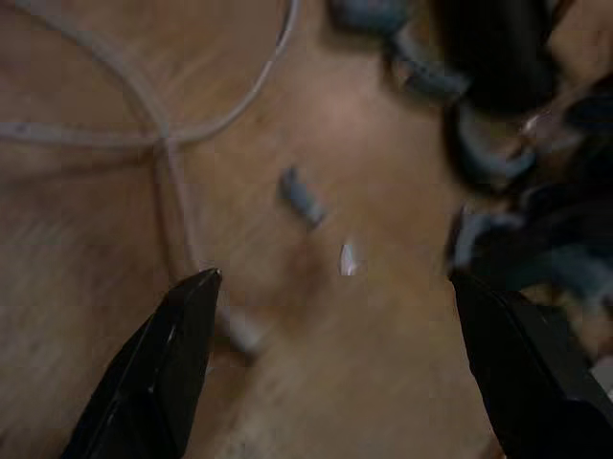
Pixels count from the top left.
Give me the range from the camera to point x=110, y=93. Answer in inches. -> 7 in
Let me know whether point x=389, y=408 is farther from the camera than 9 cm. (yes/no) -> yes
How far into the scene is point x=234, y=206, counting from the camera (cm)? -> 19 cm
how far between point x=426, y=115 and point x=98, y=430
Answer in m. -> 0.24 m
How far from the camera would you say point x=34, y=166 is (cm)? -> 17 cm
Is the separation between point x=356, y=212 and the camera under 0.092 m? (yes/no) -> no
